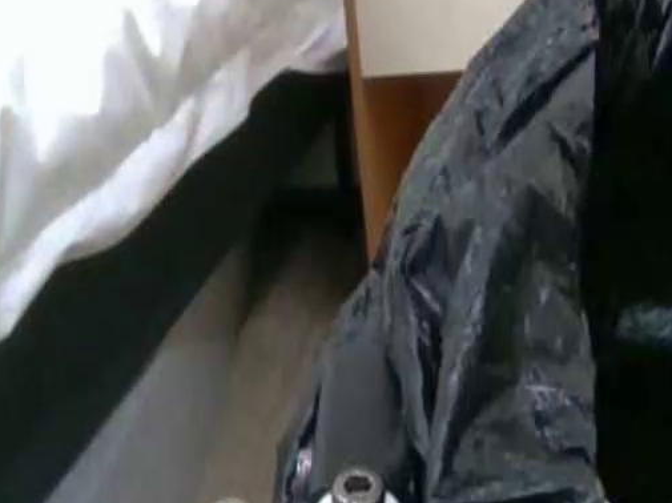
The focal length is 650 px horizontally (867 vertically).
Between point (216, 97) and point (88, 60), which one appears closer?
point (88, 60)

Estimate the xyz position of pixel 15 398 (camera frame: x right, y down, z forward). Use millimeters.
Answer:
(-185, 65, 381)

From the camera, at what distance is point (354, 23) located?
72.5 centimetres

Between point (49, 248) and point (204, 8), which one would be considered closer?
point (49, 248)

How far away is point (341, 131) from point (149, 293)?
637 mm

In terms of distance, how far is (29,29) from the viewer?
33.8 cm

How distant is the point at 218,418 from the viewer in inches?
30.15

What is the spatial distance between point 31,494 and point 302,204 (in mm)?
809

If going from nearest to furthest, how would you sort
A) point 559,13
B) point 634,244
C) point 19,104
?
point 559,13 → point 634,244 → point 19,104

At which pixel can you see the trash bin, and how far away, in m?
[668,296], 0.191 m

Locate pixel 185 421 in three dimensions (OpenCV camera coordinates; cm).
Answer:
(-14.6, 12.5, 63.1)

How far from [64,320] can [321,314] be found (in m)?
0.530

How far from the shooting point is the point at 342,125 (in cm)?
109.9

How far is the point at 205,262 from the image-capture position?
23.85 inches

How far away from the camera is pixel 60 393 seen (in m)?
0.419

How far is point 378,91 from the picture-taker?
0.780 metres

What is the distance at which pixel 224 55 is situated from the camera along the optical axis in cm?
51.6

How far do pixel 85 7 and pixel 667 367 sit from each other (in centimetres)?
32.6
